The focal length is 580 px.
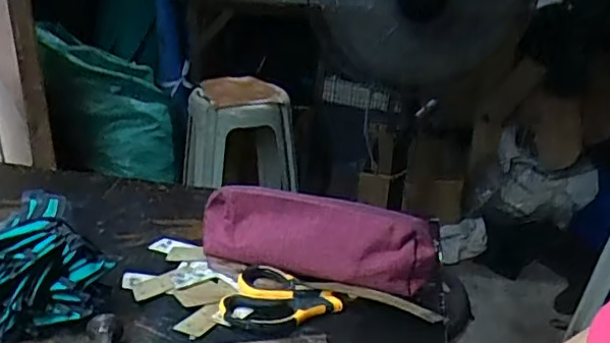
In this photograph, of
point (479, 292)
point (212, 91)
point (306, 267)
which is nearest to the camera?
point (306, 267)

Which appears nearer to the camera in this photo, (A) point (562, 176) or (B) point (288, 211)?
(B) point (288, 211)

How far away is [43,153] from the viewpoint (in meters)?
1.460

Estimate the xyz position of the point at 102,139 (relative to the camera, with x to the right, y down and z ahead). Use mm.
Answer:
(-663, -103, 1902)

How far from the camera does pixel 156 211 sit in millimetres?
690

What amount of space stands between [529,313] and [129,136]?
1334 mm

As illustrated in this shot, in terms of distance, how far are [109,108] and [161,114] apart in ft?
0.587

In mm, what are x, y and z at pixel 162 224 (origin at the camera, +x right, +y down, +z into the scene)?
(-162, 60, 659)

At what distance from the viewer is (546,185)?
1779 mm

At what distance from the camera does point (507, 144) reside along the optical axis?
179.1cm

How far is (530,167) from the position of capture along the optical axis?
1.806 meters

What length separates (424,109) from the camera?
4.566 feet

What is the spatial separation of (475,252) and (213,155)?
2.785 feet

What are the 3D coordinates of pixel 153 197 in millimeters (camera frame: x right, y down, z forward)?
(-187, 33, 717)

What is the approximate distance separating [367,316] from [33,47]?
1142mm

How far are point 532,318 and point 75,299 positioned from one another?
1.397 metres

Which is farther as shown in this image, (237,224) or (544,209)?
(544,209)

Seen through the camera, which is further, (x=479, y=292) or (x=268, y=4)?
(x=268, y=4)

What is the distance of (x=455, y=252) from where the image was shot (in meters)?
1.759

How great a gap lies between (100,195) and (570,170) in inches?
58.85

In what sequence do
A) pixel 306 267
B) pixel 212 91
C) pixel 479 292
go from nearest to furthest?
pixel 306 267 → pixel 479 292 → pixel 212 91

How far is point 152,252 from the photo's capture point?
2.007 feet

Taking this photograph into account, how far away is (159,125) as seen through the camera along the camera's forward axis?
1935 mm
